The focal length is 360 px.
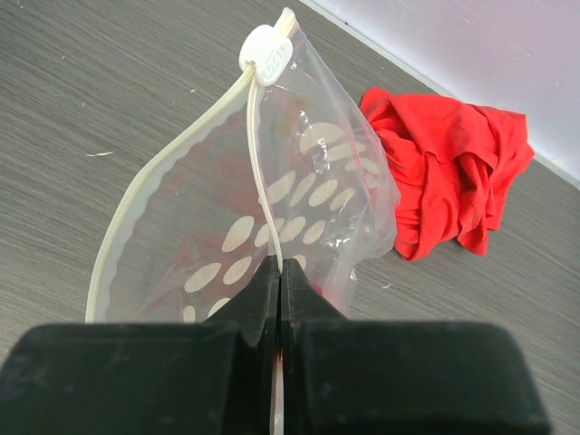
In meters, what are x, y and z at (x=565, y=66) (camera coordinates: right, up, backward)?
(0.365, 0.202, -0.460)

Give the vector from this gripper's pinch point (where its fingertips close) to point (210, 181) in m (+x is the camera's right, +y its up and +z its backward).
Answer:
(-0.050, 0.046, -0.099)

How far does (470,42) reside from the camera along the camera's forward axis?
48.0cm

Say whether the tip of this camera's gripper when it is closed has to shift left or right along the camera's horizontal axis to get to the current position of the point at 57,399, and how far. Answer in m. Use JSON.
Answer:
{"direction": "left", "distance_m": 0.018}

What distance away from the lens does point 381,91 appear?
1.575 ft

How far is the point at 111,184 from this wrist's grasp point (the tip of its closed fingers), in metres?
0.27

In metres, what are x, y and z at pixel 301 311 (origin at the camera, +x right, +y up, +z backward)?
(0.004, -0.022, -0.088)

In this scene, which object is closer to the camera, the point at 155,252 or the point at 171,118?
the point at 155,252

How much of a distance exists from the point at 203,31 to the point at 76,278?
0.31 m

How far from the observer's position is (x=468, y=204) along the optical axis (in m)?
0.40

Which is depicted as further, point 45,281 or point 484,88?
point 484,88

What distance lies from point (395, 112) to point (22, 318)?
43.6 centimetres

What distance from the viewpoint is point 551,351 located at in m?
0.48

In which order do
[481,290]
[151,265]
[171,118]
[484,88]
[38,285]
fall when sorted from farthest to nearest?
[484,88], [481,290], [171,118], [38,285], [151,265]

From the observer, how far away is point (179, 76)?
1.309 feet

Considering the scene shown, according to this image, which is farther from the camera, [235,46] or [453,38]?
[453,38]

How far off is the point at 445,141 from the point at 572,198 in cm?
32.5

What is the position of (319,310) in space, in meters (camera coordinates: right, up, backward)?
(0.009, -0.022, -0.089)

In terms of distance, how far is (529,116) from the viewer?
1.782 ft

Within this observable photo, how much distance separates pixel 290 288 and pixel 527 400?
7.8 centimetres

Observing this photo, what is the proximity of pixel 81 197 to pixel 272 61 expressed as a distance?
0.996 feet

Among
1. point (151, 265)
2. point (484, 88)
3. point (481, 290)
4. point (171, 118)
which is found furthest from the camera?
point (484, 88)

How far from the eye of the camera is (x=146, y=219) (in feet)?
0.81

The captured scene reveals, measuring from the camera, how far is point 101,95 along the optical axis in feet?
1.20

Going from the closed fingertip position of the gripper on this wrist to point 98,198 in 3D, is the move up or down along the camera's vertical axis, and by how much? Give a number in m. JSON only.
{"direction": "up", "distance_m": 0.041}

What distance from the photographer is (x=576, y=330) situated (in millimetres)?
503

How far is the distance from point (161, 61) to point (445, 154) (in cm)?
34.0
